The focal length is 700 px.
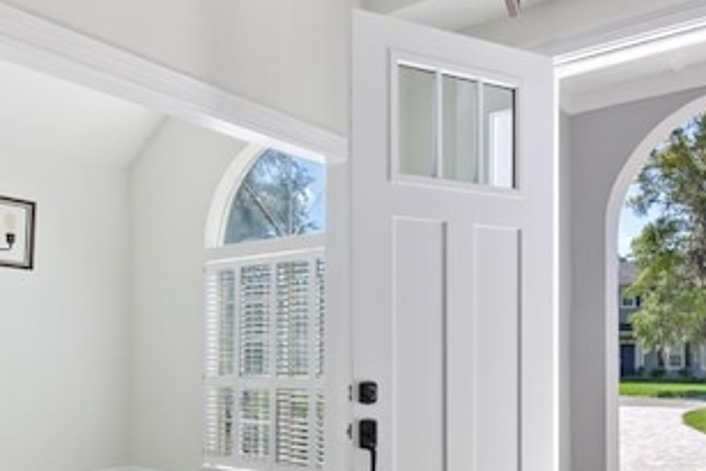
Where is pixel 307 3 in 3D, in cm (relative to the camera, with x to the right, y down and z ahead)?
(-17, -95, 313)

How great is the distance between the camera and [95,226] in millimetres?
6585

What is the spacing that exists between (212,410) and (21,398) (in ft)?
5.04

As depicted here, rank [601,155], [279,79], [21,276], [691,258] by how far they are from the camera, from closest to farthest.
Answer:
[279,79] → [601,155] → [21,276] → [691,258]

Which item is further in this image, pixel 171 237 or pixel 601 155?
pixel 171 237

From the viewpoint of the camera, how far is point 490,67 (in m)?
2.89

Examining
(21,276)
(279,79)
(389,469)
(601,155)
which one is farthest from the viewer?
(21,276)

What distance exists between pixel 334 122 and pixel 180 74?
0.77m

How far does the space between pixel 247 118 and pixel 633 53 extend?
159 centimetres

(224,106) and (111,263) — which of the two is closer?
(224,106)

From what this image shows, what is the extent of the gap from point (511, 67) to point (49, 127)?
440cm

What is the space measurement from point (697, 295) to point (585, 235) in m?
5.17

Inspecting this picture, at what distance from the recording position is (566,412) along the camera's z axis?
14.0ft

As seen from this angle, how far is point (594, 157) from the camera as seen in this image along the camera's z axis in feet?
14.9

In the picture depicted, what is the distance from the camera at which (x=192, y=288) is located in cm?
628

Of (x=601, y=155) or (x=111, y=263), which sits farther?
(x=111, y=263)

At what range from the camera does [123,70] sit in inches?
93.6

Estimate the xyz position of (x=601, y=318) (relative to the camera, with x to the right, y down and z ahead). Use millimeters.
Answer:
(1585, 526, 4291)

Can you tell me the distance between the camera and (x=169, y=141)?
6.62 metres

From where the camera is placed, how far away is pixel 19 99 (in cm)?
572

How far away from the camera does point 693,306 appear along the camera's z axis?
8647 millimetres

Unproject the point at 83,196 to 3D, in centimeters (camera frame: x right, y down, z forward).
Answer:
(-233, -30, 655)

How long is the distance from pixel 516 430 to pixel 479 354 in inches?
14.1
